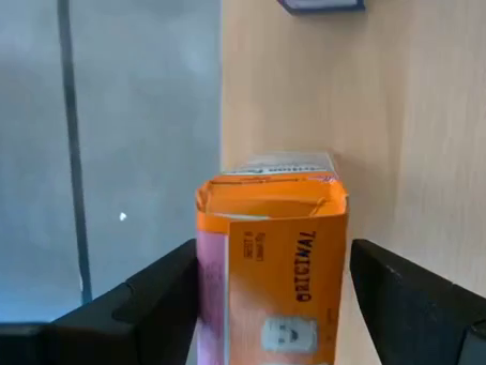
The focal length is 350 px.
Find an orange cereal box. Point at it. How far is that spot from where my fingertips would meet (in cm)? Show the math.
Where the fingertips would meet: at (282, 256), depth ≈ 11.0 cm
Orange cereal box: at (275, 289), depth ≈ 8.1 cm
Ahead = object depth − fingertip depth = 8.1 − 11.0 = -2.9 cm
Right of the fingertips ≈ -0.4 cm
Down from the fingertips ≈ 0.3 cm
Distance = √(ahead² + right² + down²) = √((-2.9)² + (-0.4)² + 0.3²) = 2.9 cm
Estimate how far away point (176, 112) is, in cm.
142.7
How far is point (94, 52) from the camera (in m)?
1.544
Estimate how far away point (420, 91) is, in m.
0.170
